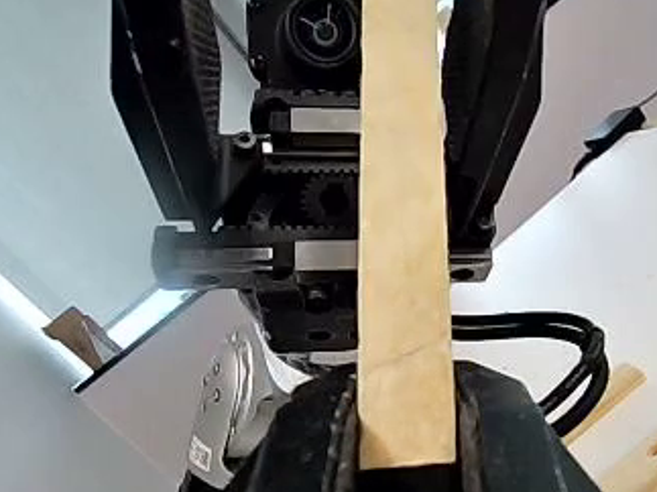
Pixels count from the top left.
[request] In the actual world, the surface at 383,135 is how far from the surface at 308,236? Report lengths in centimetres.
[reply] ~5.3 cm
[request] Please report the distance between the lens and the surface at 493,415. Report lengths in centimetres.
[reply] ~7.1 cm
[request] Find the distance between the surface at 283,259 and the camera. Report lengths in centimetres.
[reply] ~15.2 cm
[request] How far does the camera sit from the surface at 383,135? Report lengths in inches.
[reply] ~4.1 in
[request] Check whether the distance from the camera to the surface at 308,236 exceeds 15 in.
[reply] nope
